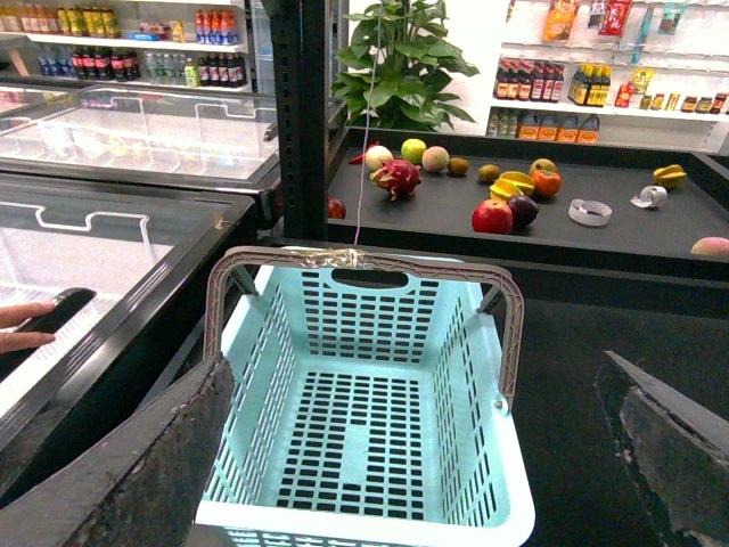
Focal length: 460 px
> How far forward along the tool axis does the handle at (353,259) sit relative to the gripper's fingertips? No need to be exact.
I'd say 28 centimeters.
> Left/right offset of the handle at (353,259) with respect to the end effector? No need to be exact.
Estimate: 2 centimeters to the left.
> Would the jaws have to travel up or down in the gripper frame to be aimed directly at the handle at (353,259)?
Shift down.
